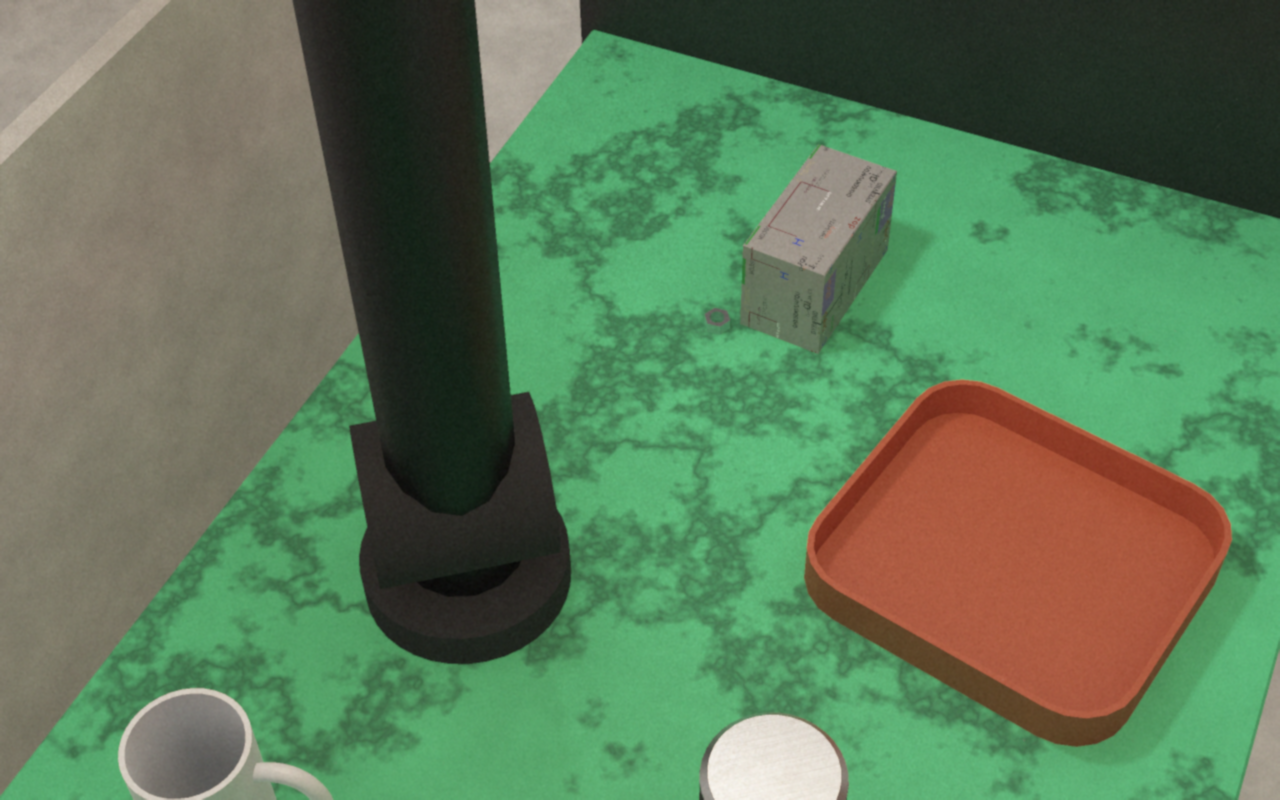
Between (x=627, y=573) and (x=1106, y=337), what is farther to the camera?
(x=1106, y=337)

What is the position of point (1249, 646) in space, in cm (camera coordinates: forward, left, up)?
(106.0, -36.0, -14.6)

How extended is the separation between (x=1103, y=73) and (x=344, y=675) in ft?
2.221

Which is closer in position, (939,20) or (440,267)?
(440,267)

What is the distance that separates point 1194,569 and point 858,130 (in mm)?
450

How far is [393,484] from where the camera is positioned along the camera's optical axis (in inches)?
38.71

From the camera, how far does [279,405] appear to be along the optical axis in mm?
1627

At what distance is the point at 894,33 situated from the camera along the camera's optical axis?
4.369 ft

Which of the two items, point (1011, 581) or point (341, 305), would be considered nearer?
point (1011, 581)

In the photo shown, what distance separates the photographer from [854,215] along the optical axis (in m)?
1.198

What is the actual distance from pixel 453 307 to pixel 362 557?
0.909ft

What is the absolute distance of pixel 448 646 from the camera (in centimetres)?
104.3

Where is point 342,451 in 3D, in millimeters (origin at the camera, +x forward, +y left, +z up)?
(1171, 194, -34)

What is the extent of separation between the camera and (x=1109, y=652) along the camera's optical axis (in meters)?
1.056

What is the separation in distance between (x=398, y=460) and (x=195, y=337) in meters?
0.561

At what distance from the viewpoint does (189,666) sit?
1064 mm

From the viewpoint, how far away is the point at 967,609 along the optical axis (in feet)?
3.534
